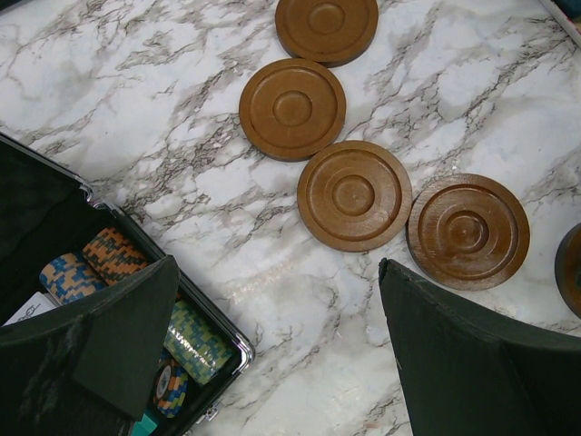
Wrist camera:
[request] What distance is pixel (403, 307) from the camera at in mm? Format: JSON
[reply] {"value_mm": 119}
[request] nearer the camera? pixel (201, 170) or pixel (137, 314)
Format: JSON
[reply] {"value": "pixel (137, 314)"}
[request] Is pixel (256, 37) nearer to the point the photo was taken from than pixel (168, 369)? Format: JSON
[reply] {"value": false}
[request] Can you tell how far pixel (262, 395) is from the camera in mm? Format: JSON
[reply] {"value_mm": 328}
